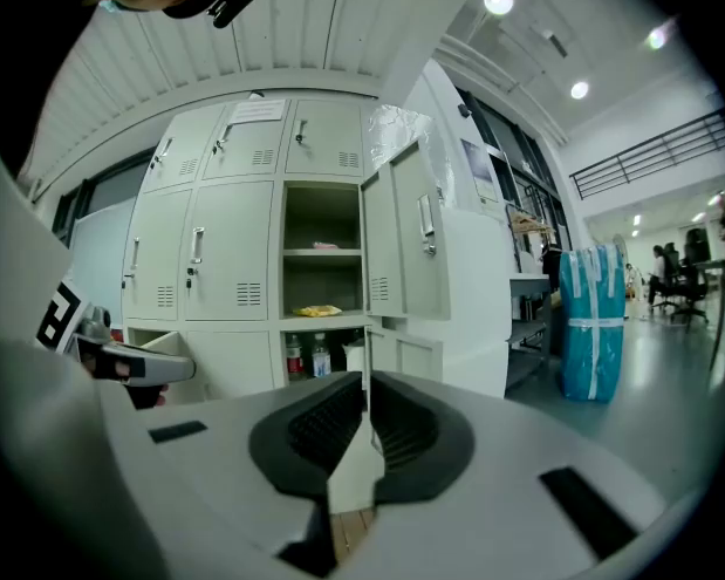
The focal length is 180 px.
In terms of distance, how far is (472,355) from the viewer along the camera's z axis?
51.6 cm

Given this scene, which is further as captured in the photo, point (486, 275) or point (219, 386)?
point (486, 275)

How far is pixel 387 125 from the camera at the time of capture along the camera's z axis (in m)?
0.608

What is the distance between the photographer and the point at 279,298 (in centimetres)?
45.4

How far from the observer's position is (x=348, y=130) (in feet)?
1.708

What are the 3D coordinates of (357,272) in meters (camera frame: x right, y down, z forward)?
(-0.022, -0.083, 0.822)

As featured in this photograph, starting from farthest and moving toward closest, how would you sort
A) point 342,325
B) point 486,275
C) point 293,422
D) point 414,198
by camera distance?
point 486,275 → point 342,325 → point 414,198 → point 293,422

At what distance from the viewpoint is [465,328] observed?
1.688 ft

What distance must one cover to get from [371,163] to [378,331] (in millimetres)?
561

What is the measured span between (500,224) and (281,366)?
1882 millimetres

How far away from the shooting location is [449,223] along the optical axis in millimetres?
519

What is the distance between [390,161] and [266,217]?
382 millimetres

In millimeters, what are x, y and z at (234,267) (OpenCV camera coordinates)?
(-354, -59, 421)

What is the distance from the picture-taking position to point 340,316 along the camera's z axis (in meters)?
0.490

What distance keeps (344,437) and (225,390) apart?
538 millimetres

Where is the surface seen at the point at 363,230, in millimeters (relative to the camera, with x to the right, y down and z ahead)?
(4, -181, 513)

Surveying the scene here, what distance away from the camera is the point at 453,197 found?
69.4 cm

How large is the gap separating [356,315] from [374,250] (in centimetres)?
19.5

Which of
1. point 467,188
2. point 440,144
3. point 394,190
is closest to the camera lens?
point 394,190

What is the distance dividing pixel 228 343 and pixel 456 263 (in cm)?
71.6

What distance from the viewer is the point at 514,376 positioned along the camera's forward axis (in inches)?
32.34

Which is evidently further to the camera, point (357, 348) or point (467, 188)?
point (467, 188)

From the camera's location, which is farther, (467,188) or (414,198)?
(467,188)
